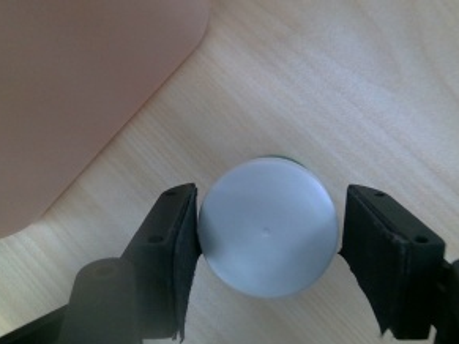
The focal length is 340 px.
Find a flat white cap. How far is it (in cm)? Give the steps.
Pixel: (268, 228)
Edge pixels: (237, 166), (299, 290)
Apparent span = √((299 - 237)² + (290 - 166)²) = 139 px
Real span ≈ 3.3 cm
Distance = focal length · real span / apparent span = 340 · 3.3 / 139 = 8.1 cm
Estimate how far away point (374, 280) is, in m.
0.081
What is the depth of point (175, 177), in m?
0.157
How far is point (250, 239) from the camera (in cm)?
8.2
